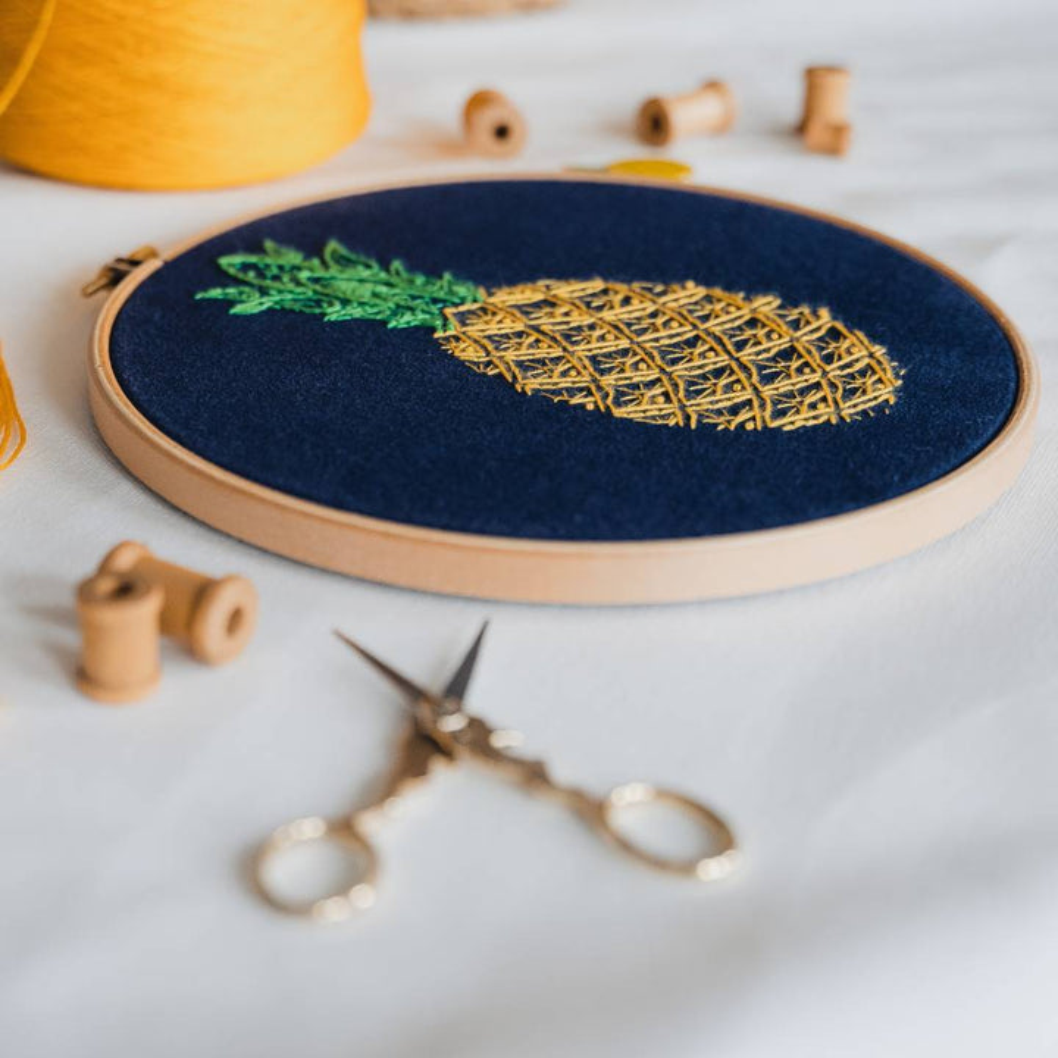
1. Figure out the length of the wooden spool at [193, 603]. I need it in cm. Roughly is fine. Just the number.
3
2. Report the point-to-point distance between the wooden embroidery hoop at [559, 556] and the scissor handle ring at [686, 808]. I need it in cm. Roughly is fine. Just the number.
6
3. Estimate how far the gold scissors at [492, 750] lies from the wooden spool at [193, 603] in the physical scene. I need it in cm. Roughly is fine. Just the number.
6
